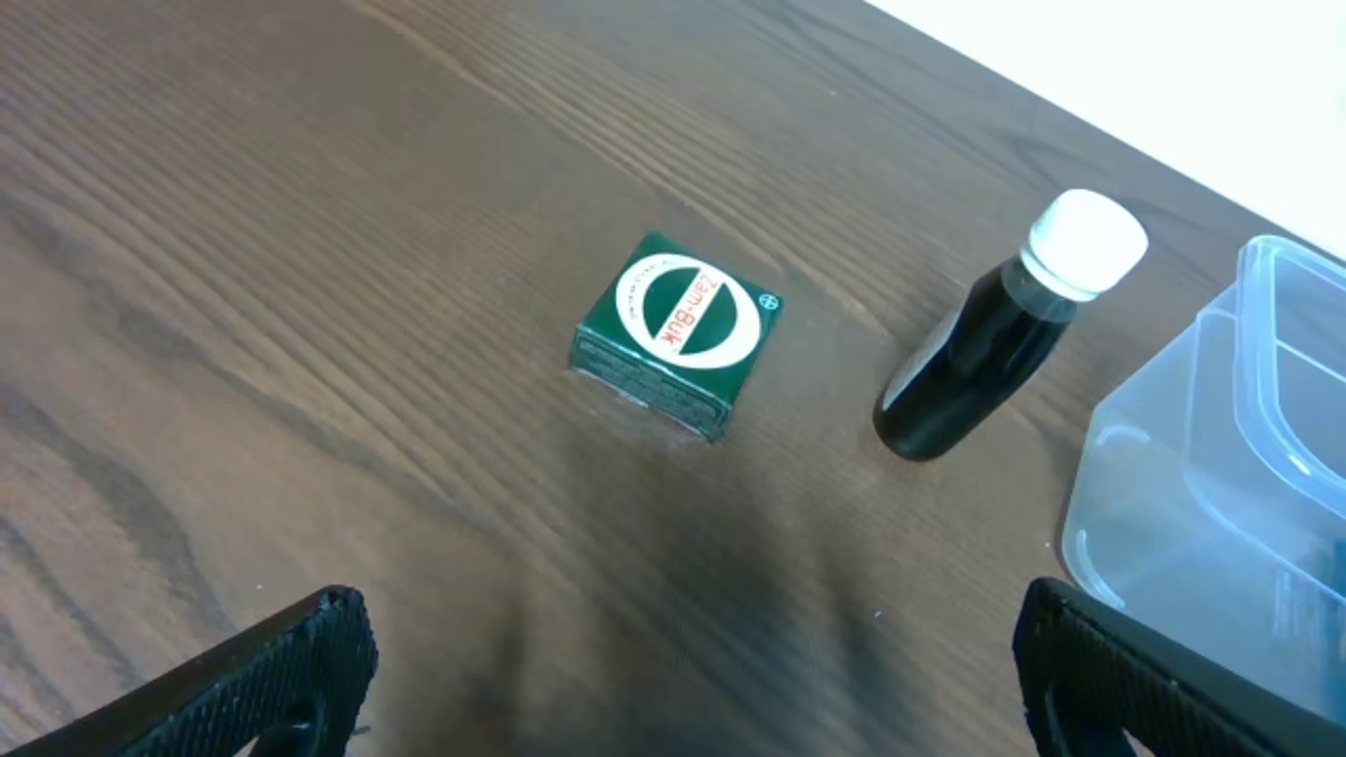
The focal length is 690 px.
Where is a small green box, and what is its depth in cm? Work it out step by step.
Pixel: (676, 329)
Endpoints: (605, 295), (750, 371)
Size in pixels = √((750 − 605)² + (371 − 295)²) = 164 px
Physical size ≈ 6.0 cm
Depth = focal length × physical size ÷ size in pixels = 690 × 6.0 ÷ 164 = 25.2 cm
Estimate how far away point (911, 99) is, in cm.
46.8
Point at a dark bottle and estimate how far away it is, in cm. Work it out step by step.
Pixel: (983, 350)
Endpoints: (892, 448), (1118, 205)
Size in pixels = √((1118 − 892)² + (448 − 205)²) = 332 px
Physical size ≈ 11.6 cm
Depth = focal length × physical size ÷ size in pixels = 690 × 11.6 ÷ 332 = 24.1 cm
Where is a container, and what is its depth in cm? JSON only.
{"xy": [1204, 539], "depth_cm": 22.4}
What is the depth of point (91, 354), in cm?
21.5
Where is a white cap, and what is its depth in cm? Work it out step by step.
Pixel: (1086, 244)
Endpoints: (1043, 285), (1121, 207)
Size in pixels = √((1121 − 1043)² + (285 − 207)²) = 110 px
Physical size ≈ 3.4 cm
Depth = focal length × physical size ÷ size in pixels = 690 × 3.4 ÷ 110 = 21.3 cm
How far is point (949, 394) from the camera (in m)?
0.250
